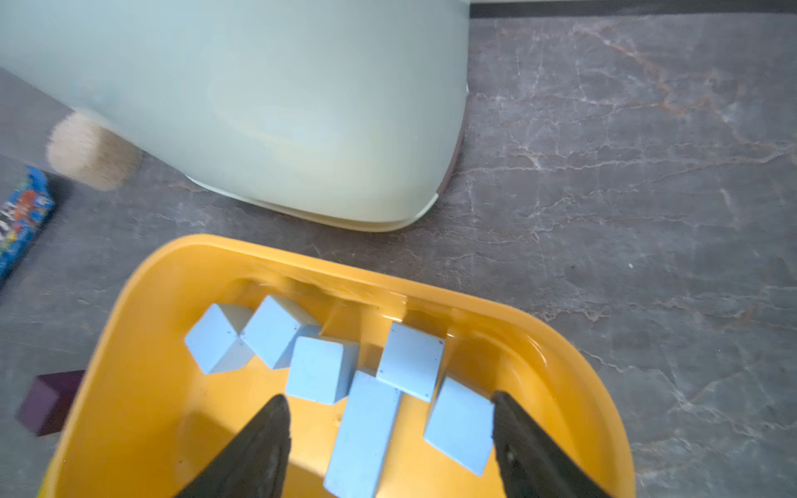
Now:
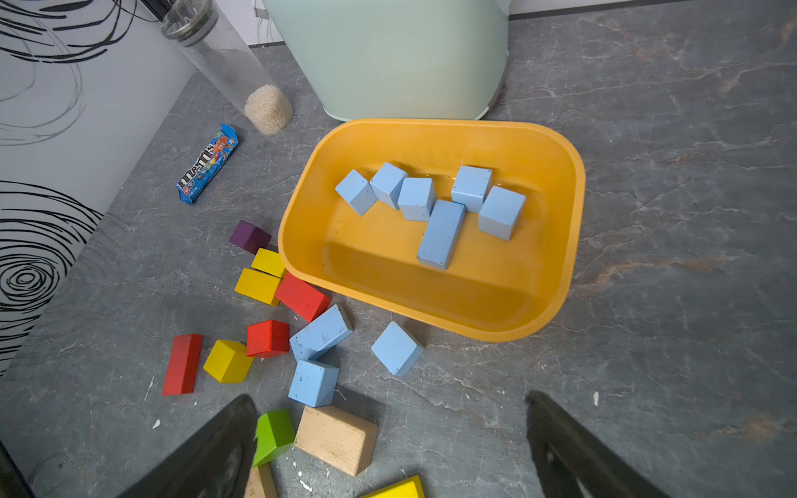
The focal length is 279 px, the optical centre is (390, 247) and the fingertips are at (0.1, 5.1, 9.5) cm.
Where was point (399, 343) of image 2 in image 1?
out of view
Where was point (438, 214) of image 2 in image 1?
[358, 404]
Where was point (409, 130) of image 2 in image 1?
[294, 267]
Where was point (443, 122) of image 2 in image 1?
[349, 272]
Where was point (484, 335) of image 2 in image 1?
out of view
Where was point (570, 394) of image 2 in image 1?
out of view
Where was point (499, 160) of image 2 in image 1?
[456, 312]
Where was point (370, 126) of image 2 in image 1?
[225, 251]
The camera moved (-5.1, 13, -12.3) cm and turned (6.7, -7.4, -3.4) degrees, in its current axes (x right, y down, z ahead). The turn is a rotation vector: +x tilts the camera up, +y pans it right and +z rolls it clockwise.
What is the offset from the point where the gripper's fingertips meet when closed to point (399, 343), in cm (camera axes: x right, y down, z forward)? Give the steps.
Same point in image 1: out of view, so can't triangulate
Estimated depth ≈ 23.1 cm
Right of the camera ≈ 0.8 cm
Down from the camera ≈ 7.4 cm
Offset = (right, down, depth) − fingertips = (0.8, 7.4, 23.1) − (0.1, 5.1, 9.5) = (0.7, 2.3, 13.6) cm
Would the fingertips close on that exact spot? no
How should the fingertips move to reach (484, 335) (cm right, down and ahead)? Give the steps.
Same point in image 1: out of view, so can't triangulate
Estimated depth ≈ 17.9 cm
Right of the camera ≈ 6.1 cm
Down from the camera ≈ 5.3 cm
Offset = (right, down, depth) − fingertips = (6.1, 5.3, 17.9) − (0.1, 5.1, 9.5) = (6.0, 0.2, 8.4) cm
Would the fingertips close on that exact spot? no
